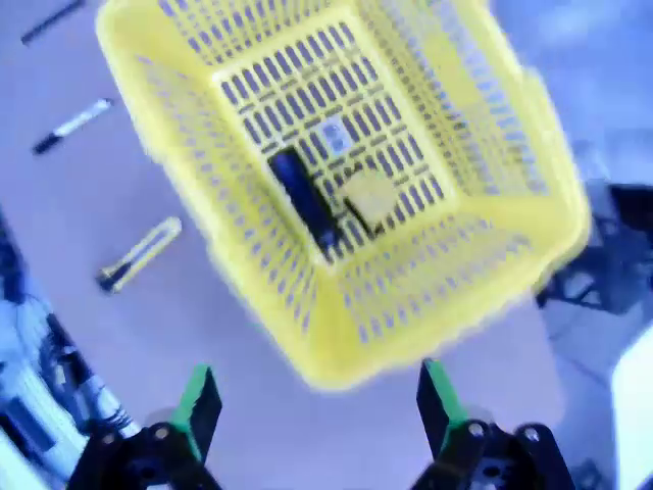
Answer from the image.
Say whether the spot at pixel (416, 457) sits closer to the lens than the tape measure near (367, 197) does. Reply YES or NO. NO
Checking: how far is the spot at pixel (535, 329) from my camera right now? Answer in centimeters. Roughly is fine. 42
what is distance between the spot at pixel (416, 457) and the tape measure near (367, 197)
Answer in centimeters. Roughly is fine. 35
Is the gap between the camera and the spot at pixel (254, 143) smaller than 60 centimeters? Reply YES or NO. YES
